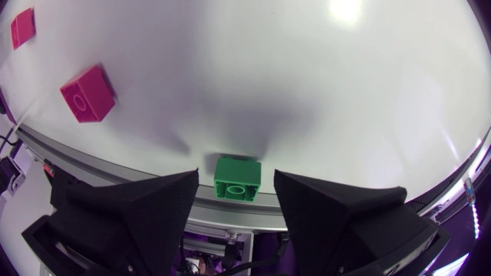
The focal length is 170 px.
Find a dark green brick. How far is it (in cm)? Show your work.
Pixel: (235, 178)
Edges: (213, 175), (260, 181)
Span in pixels = √((260 − 213)² + (181 − 175)²) = 47 px
Physical span ≈ 3.3 cm
Depth = focal length × physical span ÷ span in pixels = 170 × 3.3 ÷ 47 = 11.9 cm
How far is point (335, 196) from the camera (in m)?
0.054
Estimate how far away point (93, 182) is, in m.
0.148
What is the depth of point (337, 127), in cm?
10.2
